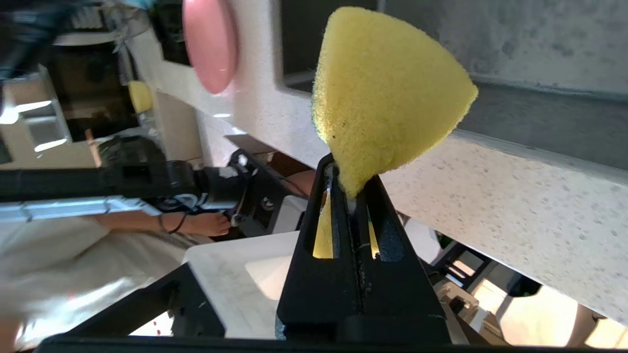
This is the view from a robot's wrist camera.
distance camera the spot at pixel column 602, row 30 I'd say 32.9 centimeters.
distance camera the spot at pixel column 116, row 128 I'd say 126.6 centimeters.
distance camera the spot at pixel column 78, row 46 I'd say 111.0 centimeters.
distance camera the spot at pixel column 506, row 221 I'd say 26.1 centimeters.
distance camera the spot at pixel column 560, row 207 I'd say 22.7 centimeters.
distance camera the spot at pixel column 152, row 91 I'd say 115.2 centimeters.
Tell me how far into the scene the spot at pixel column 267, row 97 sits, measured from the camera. Around 51.1 centimeters.
